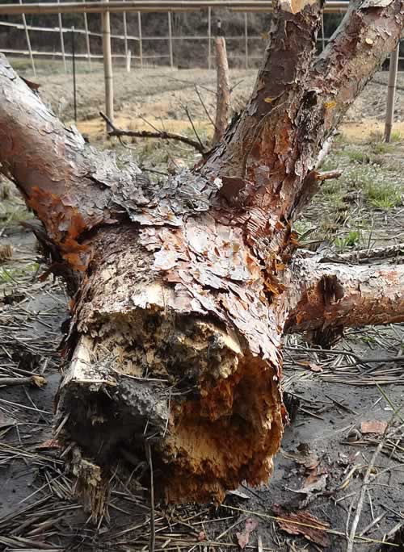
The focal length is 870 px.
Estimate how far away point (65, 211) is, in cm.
132.7
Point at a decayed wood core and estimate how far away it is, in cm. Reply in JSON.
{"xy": [166, 381], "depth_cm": 112.1}
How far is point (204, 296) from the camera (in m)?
1.141
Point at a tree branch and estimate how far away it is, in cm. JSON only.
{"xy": [153, 135], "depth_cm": 221.6}
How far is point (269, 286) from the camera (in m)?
1.278
